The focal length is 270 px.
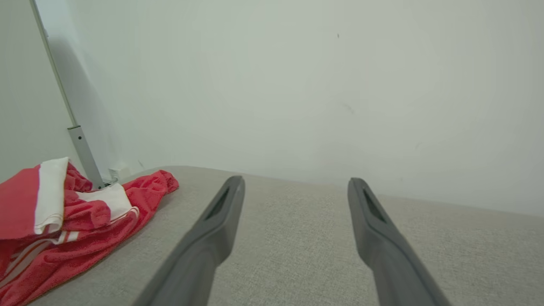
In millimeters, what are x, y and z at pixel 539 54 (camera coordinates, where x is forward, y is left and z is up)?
(391, -453, 168)

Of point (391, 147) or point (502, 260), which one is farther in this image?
point (391, 147)

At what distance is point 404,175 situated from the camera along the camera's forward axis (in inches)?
23.52

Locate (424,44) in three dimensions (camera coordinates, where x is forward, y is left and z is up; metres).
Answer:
(0.475, -0.291, 0.207)

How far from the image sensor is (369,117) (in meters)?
0.585

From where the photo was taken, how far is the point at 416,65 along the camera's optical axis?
0.496m

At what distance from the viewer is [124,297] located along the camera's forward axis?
0.848 feet

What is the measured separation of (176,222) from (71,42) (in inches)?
39.74

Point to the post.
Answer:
[81,152]

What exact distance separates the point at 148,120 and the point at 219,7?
0.516 meters

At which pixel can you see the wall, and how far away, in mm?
(332, 60), 576 mm

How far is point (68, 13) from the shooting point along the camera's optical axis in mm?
945

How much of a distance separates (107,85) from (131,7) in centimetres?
33.6

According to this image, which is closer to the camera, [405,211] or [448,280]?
[448,280]

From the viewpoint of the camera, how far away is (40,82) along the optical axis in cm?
74.5

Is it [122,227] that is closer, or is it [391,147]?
[122,227]

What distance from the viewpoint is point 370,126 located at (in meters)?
0.592

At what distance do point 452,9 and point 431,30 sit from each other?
0.150 ft

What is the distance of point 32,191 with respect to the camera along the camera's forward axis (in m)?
0.321
